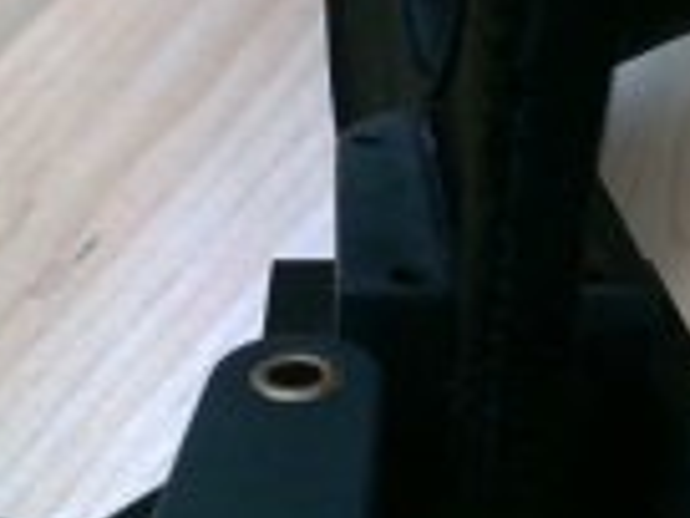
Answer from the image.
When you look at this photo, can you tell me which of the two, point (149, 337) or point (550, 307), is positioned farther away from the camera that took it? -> Point (149, 337).
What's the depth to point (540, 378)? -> 67 millimetres.
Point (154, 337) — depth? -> 224 millimetres.
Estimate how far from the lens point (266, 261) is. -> 227 millimetres.
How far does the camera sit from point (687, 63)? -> 227 millimetres.
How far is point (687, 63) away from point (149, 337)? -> 125 millimetres.
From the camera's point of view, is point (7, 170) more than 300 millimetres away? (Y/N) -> N.
